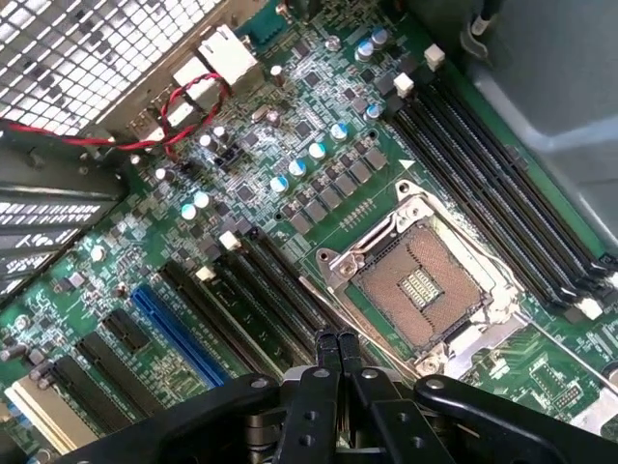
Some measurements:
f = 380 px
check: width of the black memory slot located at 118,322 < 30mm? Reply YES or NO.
YES

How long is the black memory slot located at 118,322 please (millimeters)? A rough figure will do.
26mm end to end.

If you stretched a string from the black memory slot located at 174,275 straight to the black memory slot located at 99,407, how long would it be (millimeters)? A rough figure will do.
My estimate is 87mm.

